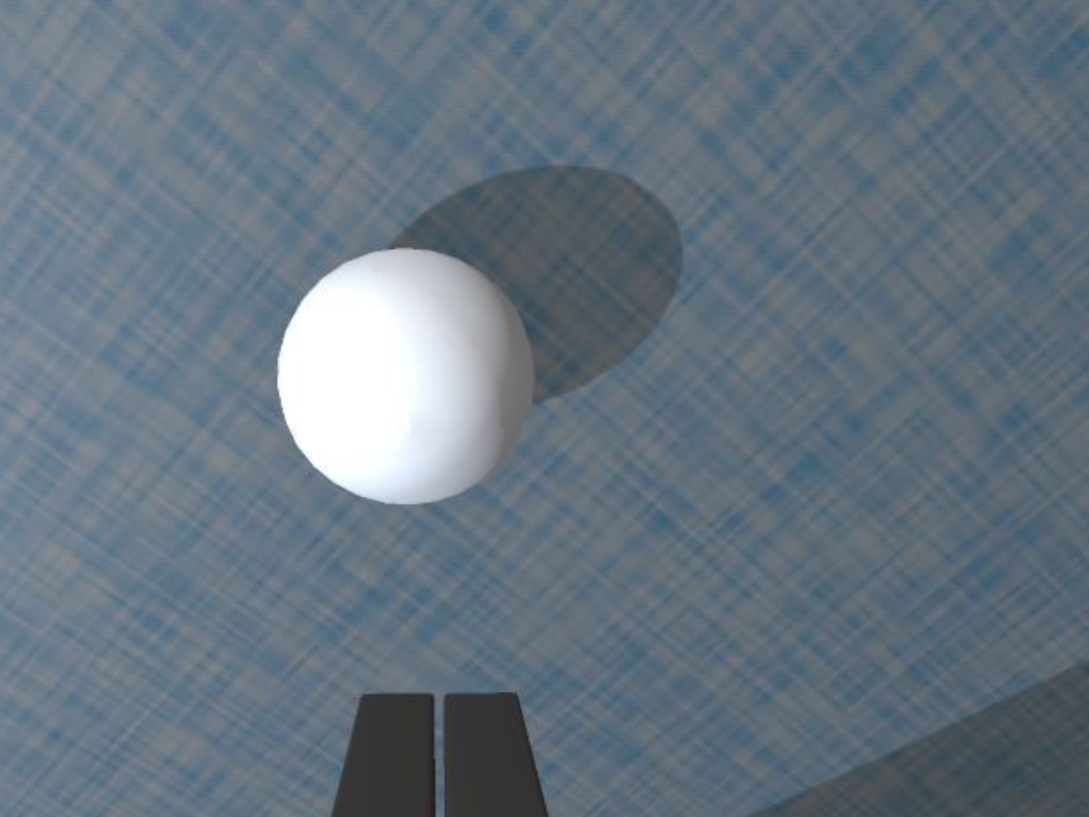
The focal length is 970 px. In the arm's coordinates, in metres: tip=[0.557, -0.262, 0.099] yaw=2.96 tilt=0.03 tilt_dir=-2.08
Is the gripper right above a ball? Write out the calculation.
Ball: at (406, 376)
Going straight down, the gripper lands at: (434, 396)
Offset right in the image ≈ -0.006 m
Offset up in the image ≈ 0.004 m
Image right, in the arm's axes = (cos(yaw), sin(yaw)) = (cos(2.96), sin(2.96)) = (-0.984, 0.181)
Image up, in the arm's axes = (-sin(yaw), cos(yaw)) = (-0.181, -0.984)
Move = offset right × image right + offset up × image up = -0.006 × (-0.984, 0.181) + 0.004 × (-0.181, -0.984) = (0.005, -0.005) m
Goal = tip + move = (0.557, -0.262) + (0.005, -0.005) = (0.562, -0.267) m
Length of the move = √(0.005² + (-0.005)²) = 0.007 m
Lined up (within 0.02 m)? 0.007 < 0.02, so yes
